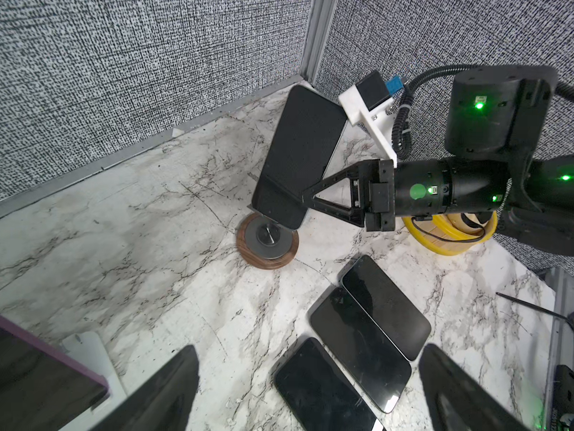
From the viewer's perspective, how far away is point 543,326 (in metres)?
0.389

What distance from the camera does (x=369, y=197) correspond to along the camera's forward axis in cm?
23.1

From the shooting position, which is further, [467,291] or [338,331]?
[467,291]

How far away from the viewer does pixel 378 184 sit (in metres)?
0.221

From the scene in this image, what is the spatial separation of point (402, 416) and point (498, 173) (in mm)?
295

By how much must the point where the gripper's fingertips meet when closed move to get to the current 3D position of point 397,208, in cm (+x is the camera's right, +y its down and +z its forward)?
(10.9, -6.0, 15.0)

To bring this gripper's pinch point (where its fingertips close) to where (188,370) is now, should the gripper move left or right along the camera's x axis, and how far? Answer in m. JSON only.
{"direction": "left", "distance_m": 0.042}

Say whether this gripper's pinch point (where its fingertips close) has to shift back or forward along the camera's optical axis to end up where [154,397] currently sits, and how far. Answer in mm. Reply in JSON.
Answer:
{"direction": "back", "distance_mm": 23}

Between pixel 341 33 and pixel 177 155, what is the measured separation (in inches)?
17.59

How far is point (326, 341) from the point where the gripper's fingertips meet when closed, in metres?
0.247

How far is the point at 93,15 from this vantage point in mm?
313

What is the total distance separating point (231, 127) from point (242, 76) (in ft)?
0.405

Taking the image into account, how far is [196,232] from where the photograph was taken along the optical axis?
0.360 meters

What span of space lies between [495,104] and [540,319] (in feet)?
1.494

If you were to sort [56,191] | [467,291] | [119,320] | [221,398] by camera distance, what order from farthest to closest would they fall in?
[467,291]
[56,191]
[119,320]
[221,398]

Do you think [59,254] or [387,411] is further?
[59,254]

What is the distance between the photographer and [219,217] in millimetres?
379

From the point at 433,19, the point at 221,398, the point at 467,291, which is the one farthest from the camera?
the point at 433,19

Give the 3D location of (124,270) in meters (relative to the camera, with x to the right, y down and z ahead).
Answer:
(-0.202, 0.065, 0.320)

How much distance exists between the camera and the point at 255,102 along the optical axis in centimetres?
52.2

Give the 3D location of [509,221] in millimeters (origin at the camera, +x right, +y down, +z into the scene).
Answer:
(193, 4, 192)

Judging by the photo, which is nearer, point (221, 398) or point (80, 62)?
point (221, 398)

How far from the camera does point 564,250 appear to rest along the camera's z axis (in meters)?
0.170

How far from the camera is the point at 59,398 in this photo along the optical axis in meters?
0.199

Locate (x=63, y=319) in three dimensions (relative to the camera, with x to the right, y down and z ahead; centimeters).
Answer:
(-24.4, 10.7, 28.6)

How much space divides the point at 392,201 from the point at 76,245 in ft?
1.244

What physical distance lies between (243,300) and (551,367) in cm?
51.4
